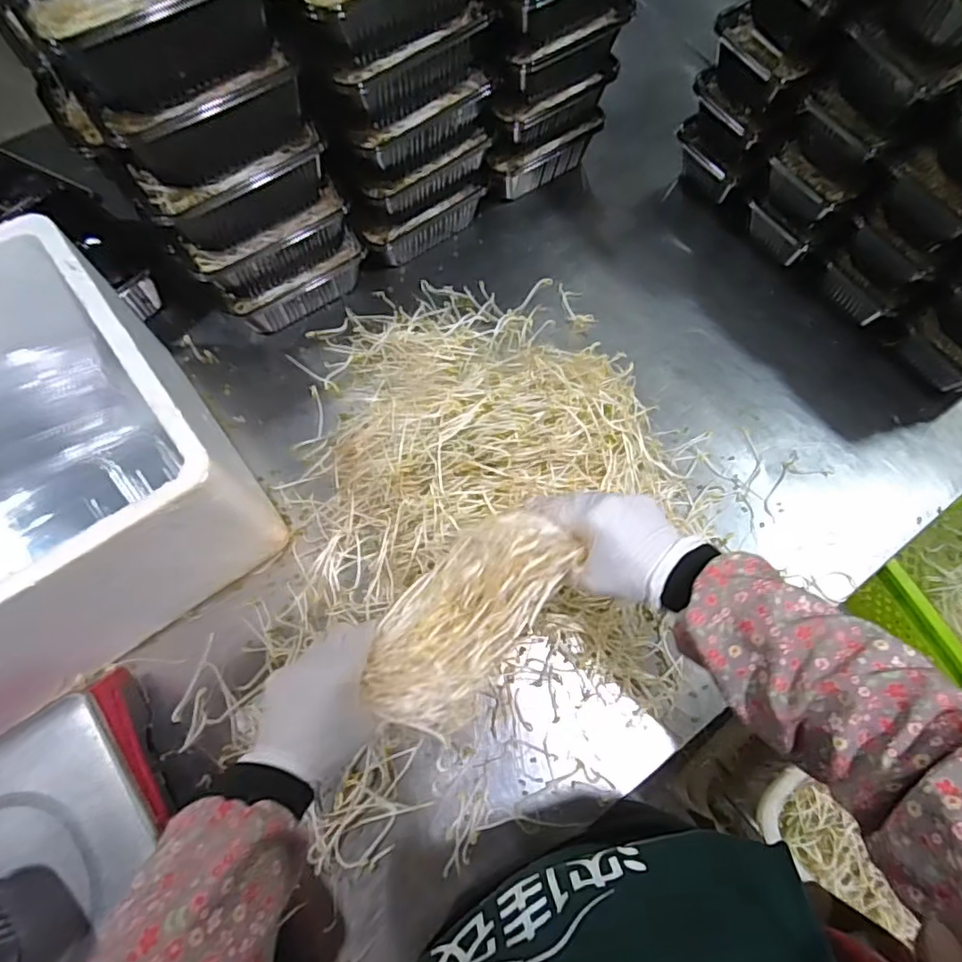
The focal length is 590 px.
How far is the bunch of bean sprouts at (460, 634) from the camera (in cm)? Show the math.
Edge pixels: (540, 515), (384, 726)
Real size ≈ 20.8 cm
Apparent size = √((540 - 384)² + (726 - 515)²) = 262 px
Depth = focal length × real size / apparent size = 590 × 20.8 / 262 = 46.8 cm
